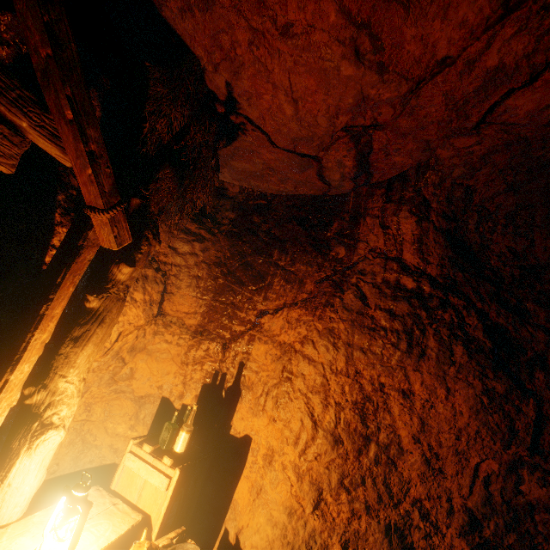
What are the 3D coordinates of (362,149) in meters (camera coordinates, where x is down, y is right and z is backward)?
(-1.31, 0.92, -2.89)

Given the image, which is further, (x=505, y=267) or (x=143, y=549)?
(x=505, y=267)

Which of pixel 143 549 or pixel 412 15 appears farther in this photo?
pixel 143 549

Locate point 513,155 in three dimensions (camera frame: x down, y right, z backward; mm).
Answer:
(-1060, 2124, -2449)

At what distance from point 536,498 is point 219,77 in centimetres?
492

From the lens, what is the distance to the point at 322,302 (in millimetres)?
3375

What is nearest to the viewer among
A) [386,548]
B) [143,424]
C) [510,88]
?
[510,88]

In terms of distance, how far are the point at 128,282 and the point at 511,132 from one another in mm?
3403

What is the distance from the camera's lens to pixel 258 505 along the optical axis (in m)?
2.83

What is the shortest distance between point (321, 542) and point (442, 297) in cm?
262

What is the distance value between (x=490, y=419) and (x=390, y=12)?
11.4ft

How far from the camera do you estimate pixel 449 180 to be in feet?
9.15

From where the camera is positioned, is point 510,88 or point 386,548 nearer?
point 510,88

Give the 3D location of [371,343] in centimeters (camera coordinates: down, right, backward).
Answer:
(75, 107, -303)

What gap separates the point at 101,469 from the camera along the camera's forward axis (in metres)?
3.37

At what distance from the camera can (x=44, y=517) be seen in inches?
81.3

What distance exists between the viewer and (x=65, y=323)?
7.52 feet

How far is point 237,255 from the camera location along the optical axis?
4.18 meters

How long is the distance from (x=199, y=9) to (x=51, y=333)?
2.78 meters

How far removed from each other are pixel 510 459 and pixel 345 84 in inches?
147

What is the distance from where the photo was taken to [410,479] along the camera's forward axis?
9.05 feet

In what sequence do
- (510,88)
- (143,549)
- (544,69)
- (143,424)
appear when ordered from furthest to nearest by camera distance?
(143,424) → (143,549) → (510,88) → (544,69)

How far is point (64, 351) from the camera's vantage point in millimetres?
2160
